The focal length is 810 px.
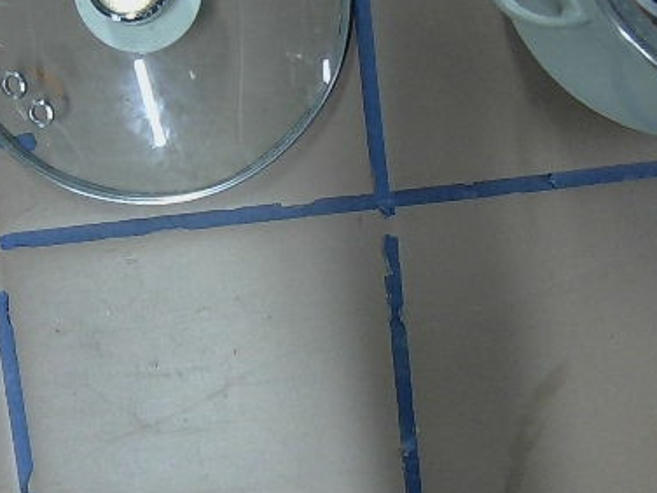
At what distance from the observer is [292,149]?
49.5 centimetres

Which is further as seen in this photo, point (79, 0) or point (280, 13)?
point (280, 13)

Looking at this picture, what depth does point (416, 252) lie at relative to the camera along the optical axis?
0.50 meters

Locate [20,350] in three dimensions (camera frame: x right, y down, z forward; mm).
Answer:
(-192, 65, 502)

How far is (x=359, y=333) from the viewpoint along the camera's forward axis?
1.669 feet

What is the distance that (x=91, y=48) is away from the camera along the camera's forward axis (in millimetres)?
484

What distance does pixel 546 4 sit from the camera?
38.5 centimetres

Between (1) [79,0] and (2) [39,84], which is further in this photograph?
(2) [39,84]

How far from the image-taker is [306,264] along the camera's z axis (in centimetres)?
50.3

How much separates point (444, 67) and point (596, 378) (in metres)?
0.22

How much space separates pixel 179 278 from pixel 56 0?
182 millimetres

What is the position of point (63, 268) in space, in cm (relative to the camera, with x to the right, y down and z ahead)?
(-16.3, 1.3, 49.8)

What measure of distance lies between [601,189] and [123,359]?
316mm

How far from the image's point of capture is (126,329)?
50.3 cm

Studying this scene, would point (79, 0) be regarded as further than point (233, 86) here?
No

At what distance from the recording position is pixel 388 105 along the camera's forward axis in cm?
49.4

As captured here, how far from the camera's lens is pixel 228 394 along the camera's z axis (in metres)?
0.51

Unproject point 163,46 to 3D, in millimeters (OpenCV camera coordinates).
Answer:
(-92, -112, 452)

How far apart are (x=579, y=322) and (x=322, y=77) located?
222 mm

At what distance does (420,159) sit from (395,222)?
0.04 meters

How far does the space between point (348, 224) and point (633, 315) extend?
18.9cm
